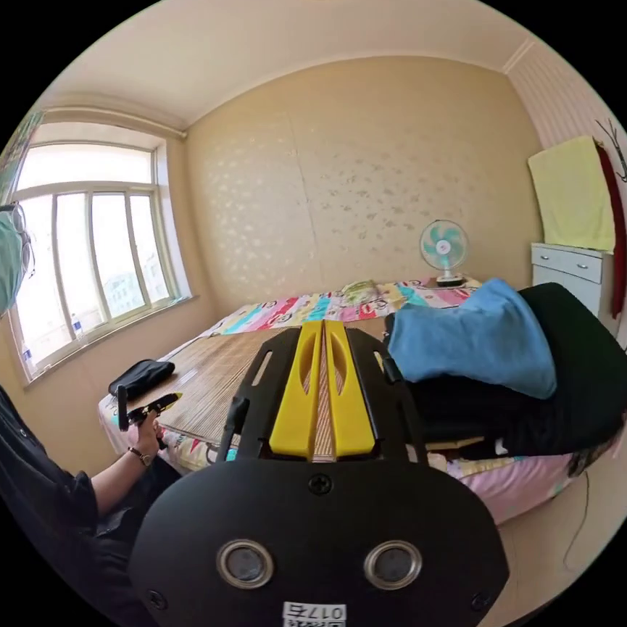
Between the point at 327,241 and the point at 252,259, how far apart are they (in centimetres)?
85.9

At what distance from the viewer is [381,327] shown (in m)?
1.035

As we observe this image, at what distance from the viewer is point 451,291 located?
1350mm

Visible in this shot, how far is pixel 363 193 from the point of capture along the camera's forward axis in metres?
1.758

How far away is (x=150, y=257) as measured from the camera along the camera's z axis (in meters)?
1.827

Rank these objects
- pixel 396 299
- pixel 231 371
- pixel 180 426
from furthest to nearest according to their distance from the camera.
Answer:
1. pixel 396 299
2. pixel 231 371
3. pixel 180 426

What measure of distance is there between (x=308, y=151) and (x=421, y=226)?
1.353 metres

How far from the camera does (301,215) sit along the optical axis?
6.386 ft

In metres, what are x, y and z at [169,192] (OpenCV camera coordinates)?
(-1.712, -1.471, 1.846)

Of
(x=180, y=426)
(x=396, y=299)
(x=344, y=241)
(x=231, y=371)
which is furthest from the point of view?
(x=344, y=241)

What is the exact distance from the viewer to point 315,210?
6.239 feet

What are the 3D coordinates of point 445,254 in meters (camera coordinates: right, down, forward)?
(1.185, -0.555, 1.586)

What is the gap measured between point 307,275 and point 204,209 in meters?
1.566

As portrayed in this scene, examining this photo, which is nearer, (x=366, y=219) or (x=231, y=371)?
(x=231, y=371)

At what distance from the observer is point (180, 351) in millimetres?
1321

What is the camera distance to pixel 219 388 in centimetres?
78.2

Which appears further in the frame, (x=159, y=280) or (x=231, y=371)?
(x=159, y=280)

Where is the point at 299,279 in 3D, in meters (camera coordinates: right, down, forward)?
(-0.143, -0.357, 2.122)

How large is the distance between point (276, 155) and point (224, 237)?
1088mm

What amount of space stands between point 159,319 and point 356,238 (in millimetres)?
2119

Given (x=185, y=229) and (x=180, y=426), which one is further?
(x=185, y=229)

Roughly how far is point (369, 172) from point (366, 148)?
278mm

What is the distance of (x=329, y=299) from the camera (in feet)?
6.113
